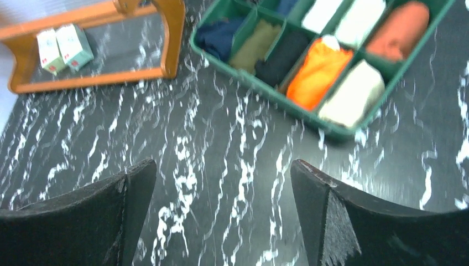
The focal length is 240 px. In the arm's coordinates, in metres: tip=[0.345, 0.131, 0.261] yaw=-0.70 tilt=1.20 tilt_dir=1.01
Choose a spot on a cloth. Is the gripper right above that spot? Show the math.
Cloth: pixel (360, 88)
Where the gripper would land: (283, 191)
Error right in the image ≈ 0.122 m
Error up in the image ≈ 0.125 m
Image right, in the arm's axes = (cos(yaw), sin(yaw)) = (cos(-0.70), sin(-0.70)) = (0.765, -0.644)
Image up, in the arm's axes = (-sin(yaw), cos(yaw)) = (0.644, 0.765)
Move = error right × image right + error up × image up = 0.122 × (0.765, -0.644) + 0.125 × (0.644, 0.765) = (0.174, 0.017) m
New position = tip + move = (0.345, 0.131) + (0.174, 0.017) = (0.519, 0.148) m
Length of the move = √(0.174² + 0.017²) = 0.175 m
Lined up (within 0.02 m)? 0.175 ≥ 0.02, so no
